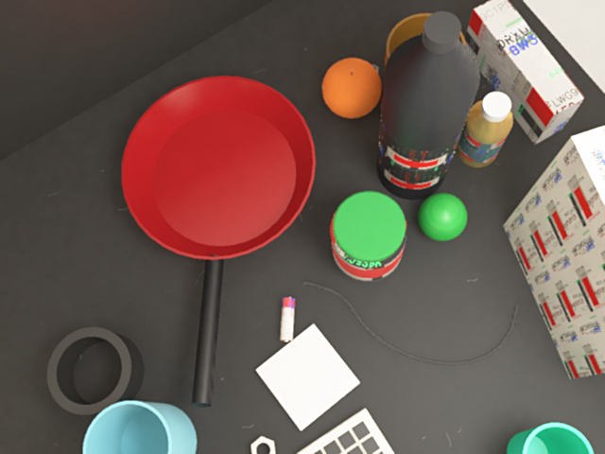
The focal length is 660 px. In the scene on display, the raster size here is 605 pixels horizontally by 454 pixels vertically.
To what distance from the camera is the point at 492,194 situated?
82.0 cm

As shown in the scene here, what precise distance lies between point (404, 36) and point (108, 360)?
0.531 m

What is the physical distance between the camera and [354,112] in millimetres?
820

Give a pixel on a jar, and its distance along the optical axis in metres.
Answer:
[368,236], 0.704 metres

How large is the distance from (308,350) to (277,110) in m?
0.304

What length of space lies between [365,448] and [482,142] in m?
0.370

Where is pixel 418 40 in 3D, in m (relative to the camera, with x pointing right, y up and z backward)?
(0.100, 0.161, -0.572)

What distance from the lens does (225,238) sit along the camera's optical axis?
2.708 feet

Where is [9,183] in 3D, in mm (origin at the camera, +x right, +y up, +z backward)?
(-386, 57, -873)

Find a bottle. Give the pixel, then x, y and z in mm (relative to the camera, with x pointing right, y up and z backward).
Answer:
[485,130], at (205, 108, -741)

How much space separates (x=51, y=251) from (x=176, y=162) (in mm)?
194

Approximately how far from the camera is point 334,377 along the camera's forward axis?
30.17 inches

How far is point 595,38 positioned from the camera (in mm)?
1722

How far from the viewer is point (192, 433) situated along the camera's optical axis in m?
0.751

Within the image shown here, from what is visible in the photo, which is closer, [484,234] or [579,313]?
[579,313]

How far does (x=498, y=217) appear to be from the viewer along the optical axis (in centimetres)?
81.1

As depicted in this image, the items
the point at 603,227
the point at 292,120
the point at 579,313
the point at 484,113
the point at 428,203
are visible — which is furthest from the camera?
the point at 292,120

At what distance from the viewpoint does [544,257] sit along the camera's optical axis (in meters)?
0.707

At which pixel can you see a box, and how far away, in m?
[521, 69], 0.770 m
